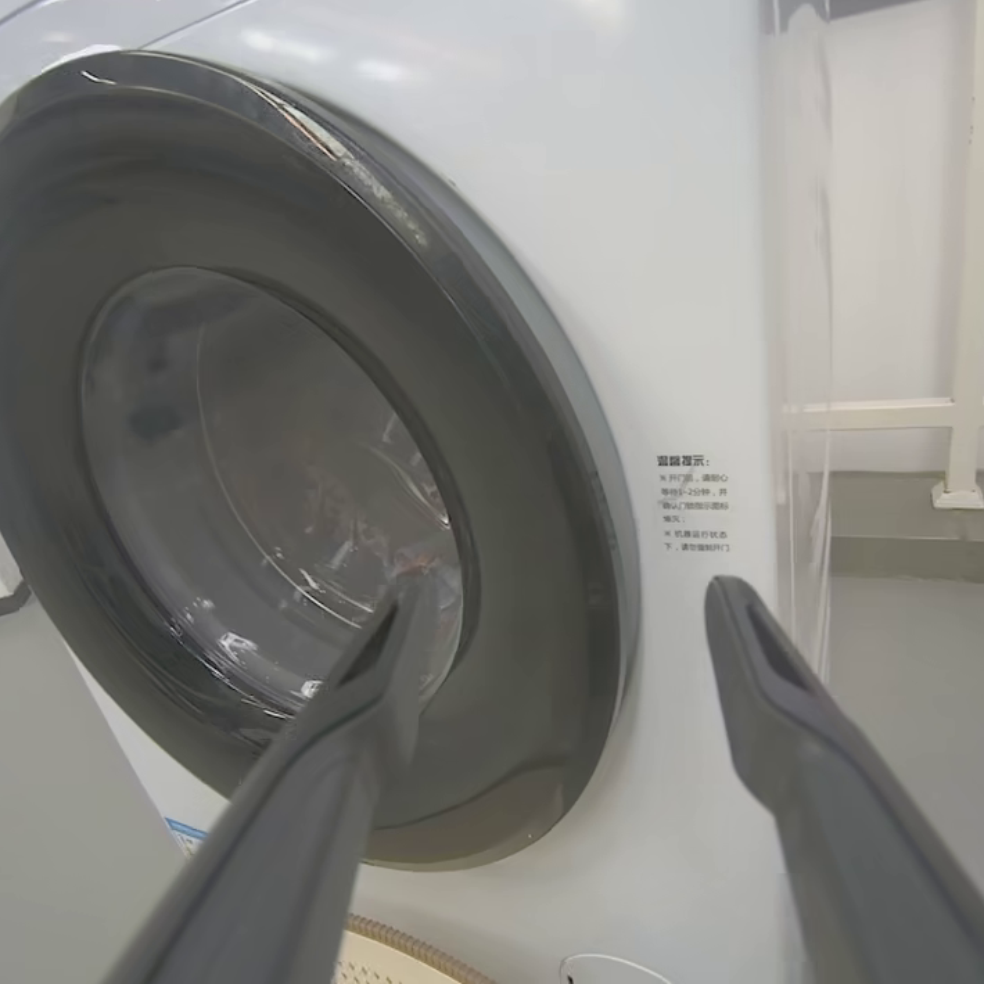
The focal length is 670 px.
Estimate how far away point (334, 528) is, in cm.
47.2
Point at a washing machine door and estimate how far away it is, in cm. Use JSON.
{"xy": [553, 568], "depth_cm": 28.9}
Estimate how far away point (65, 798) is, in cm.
87.2
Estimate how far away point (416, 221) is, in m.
0.25
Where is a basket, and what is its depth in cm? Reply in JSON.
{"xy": [398, 944], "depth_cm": 46.6}
